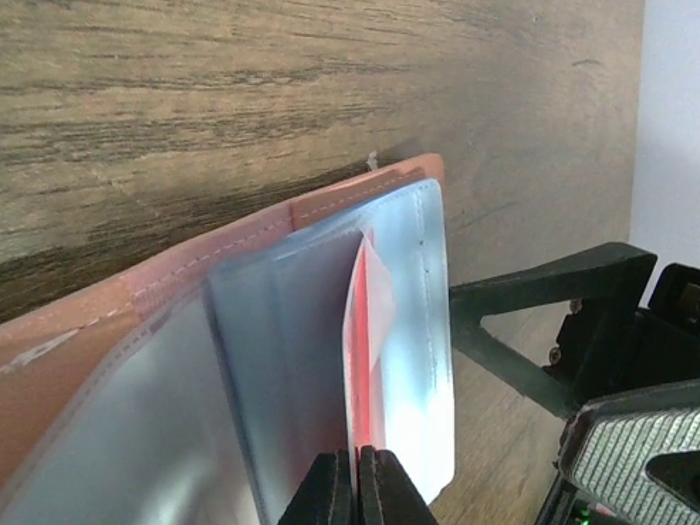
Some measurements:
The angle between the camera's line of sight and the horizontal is 34°.
